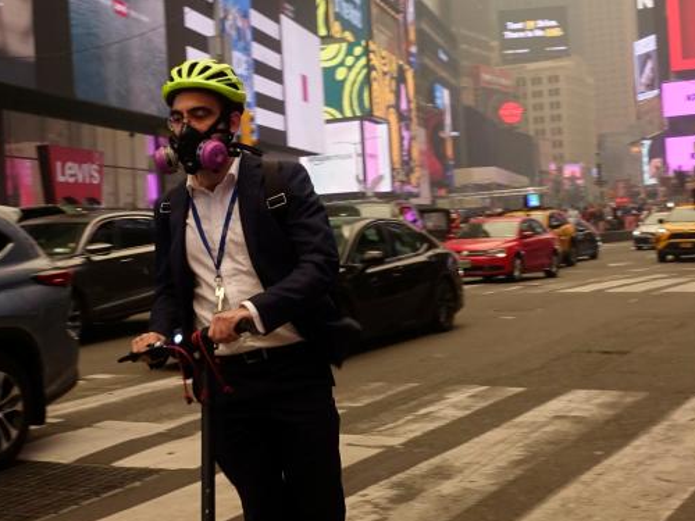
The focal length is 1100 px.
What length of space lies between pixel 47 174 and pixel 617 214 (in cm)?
4548

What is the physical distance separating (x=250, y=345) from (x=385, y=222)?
33.6 feet

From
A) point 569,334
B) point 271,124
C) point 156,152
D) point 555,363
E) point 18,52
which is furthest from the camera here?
point 271,124

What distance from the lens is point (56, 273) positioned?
7522 millimetres

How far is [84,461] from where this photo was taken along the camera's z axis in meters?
7.05

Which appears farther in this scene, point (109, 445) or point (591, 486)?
point (109, 445)

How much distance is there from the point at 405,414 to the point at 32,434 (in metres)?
2.74

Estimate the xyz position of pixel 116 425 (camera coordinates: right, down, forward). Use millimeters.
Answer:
(-1735, 1243, 8283)

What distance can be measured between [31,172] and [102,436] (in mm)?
29991

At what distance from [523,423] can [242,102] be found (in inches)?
200

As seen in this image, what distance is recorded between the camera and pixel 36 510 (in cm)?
590

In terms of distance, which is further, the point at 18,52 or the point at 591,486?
the point at 18,52

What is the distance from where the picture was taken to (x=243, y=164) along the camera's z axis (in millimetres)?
3166

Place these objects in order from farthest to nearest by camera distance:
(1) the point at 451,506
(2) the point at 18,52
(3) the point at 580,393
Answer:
(2) the point at 18,52 > (3) the point at 580,393 > (1) the point at 451,506

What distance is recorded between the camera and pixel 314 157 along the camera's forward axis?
69.6m

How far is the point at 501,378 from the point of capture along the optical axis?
9.72 m

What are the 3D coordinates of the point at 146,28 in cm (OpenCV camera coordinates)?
(-782, -903, 4357)

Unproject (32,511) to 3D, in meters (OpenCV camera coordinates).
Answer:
(-1.67, 1.34, 5.87)

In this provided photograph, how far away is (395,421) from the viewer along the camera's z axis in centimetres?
795

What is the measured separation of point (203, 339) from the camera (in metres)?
2.87

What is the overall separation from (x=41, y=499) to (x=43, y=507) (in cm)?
20

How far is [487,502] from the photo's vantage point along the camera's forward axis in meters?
5.64

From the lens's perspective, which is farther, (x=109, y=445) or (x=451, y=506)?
(x=109, y=445)
